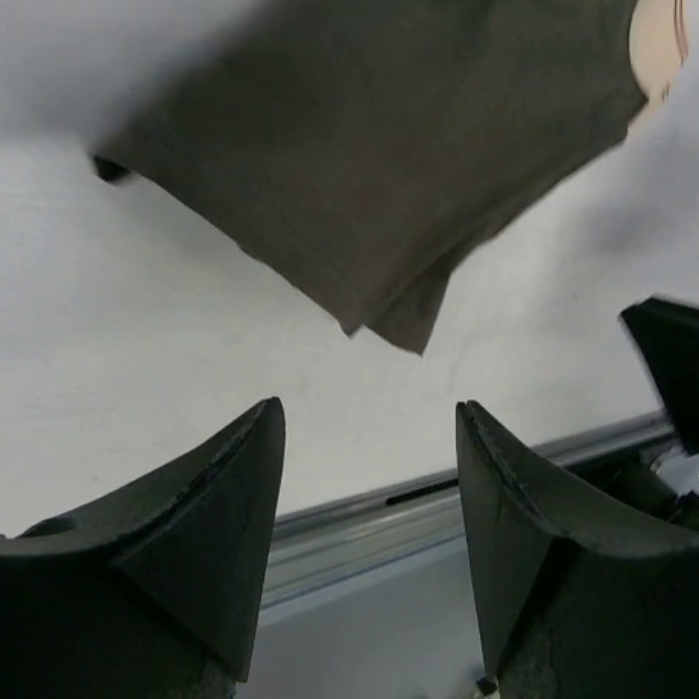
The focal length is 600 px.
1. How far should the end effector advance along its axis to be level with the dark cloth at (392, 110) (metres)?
0.142
